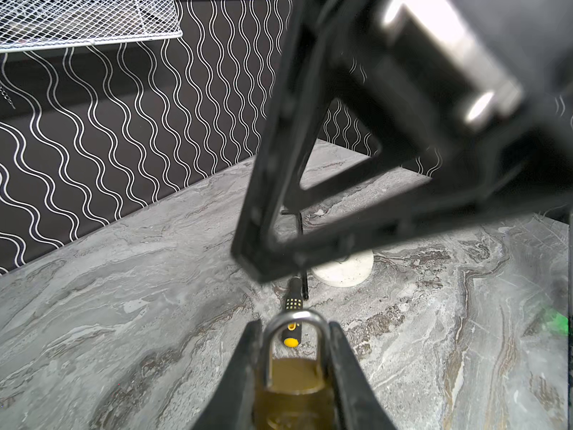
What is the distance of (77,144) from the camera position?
47.2 cm

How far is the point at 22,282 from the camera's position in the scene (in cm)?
42.5

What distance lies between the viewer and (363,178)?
12.9cm

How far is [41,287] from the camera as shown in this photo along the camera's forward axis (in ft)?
1.36

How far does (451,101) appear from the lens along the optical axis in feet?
0.15

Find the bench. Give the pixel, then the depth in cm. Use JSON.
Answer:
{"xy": [108, 298], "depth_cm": 39.4}

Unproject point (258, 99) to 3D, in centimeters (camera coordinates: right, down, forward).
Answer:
(-8.4, -32.5, 71.1)

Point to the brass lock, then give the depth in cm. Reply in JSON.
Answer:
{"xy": [294, 375], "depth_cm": 7.8}

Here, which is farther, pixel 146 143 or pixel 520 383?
pixel 146 143

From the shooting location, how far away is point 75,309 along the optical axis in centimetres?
38.2

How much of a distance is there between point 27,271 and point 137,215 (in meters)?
0.18

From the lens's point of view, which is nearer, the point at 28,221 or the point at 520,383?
the point at 520,383

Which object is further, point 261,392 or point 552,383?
point 552,383

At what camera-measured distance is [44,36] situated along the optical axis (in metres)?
0.30

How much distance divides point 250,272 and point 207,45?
25.55 inches

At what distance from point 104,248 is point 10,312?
0.13 metres

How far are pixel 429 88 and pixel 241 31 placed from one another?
706mm

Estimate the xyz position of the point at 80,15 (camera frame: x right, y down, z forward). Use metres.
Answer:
(-0.267, -0.243, 0.312)

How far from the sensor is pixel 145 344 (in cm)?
33.7
